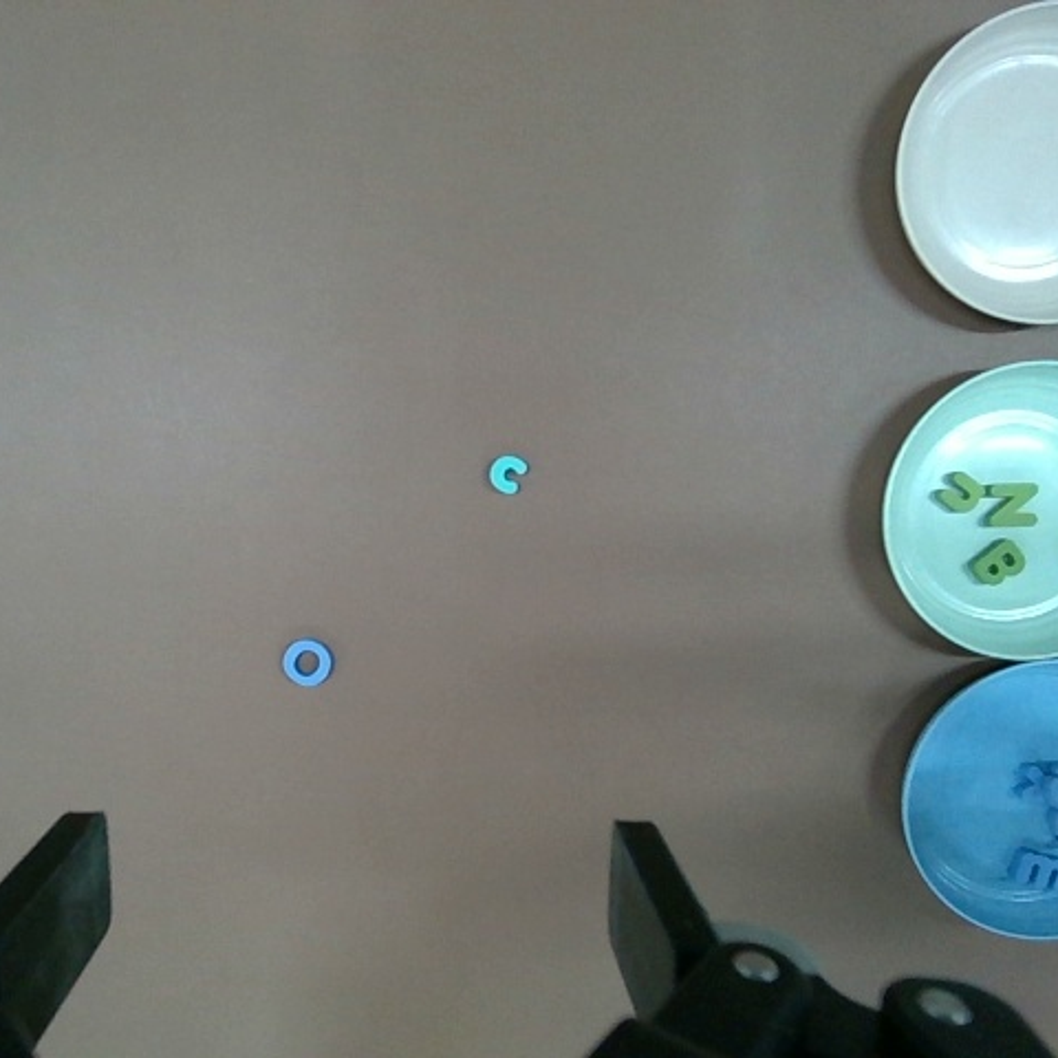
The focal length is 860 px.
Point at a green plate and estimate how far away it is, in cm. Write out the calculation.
Location: (997, 505)
Edges: (998, 369), (998, 655)
Size in the image = 655 − 369 = 286 px
Actual size ≈ 19.3 cm
Depth = focal length × actual size ÷ size in the image = 860 × 19.3 ÷ 286 = 58.0 cm
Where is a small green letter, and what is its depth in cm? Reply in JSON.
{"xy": [1003, 560], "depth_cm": 58.2}
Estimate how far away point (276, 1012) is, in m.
0.623
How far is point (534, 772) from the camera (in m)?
0.605
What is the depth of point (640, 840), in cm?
13.9
